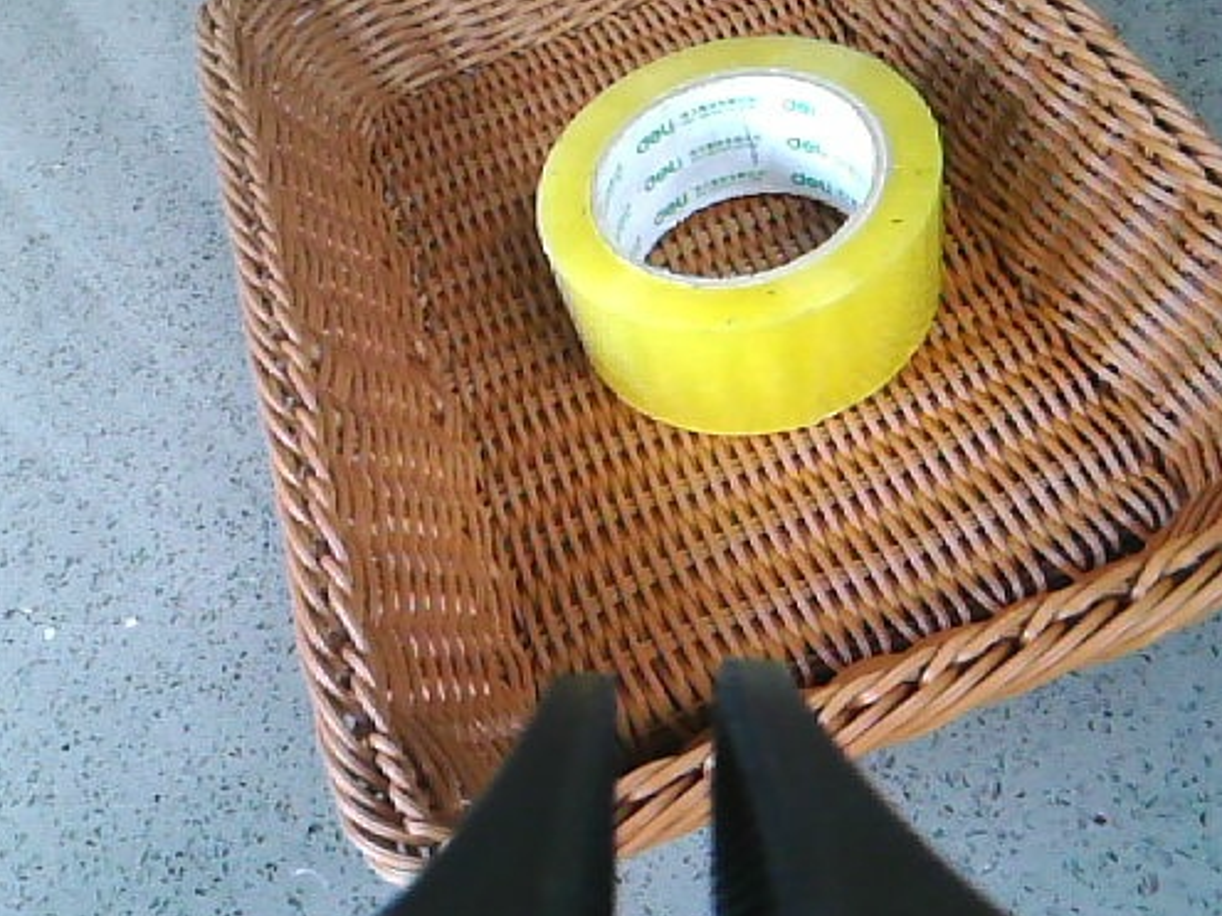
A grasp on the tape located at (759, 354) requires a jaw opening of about 11 cm.
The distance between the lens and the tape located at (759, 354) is 31 cm.
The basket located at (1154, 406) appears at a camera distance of 31 cm.
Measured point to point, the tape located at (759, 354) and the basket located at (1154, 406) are 10 cm apart.
